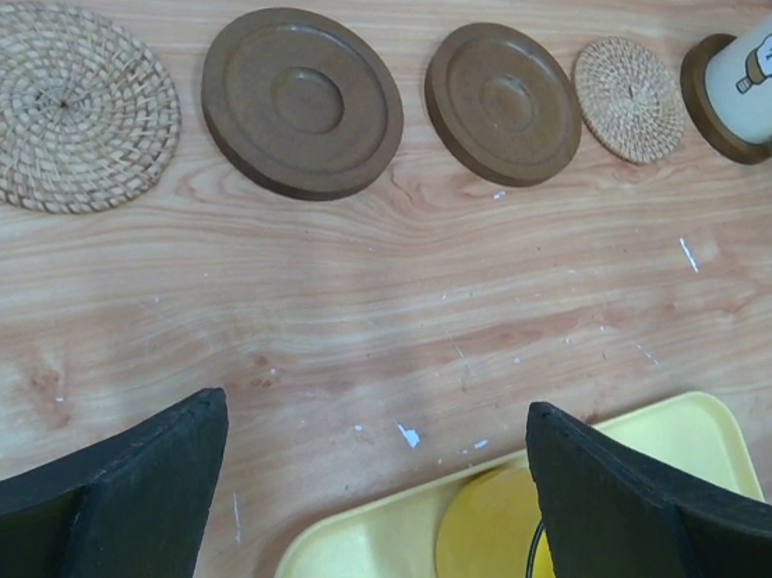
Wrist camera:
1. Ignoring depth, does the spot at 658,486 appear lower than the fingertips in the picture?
Yes.
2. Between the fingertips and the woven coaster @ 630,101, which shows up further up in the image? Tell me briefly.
The woven coaster @ 630,101 is further up in the image.
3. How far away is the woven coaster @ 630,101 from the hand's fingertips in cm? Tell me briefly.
About 35 centimetres from the woven coaster @ 630,101.
